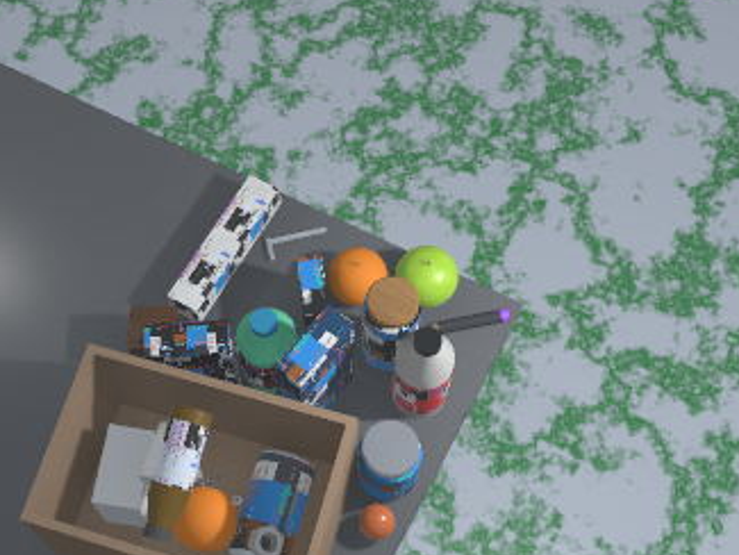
* **depth reading for the surface at (444, 369):** 4.2 ft.
* **the jar at (389, 460) observed depth:** 4.2 ft.
* **the box at (123, 476) depth from viewpoint:** 4.1 ft.
* **more remote of the surface at (465, 162) and the surface at (71, 551):** The surface at (465, 162).
